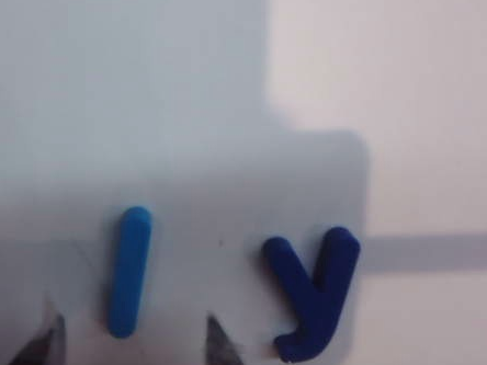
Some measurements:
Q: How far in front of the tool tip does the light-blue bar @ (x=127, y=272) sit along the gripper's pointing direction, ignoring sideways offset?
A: 2.3 cm
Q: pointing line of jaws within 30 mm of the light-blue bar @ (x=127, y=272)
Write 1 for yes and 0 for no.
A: 1
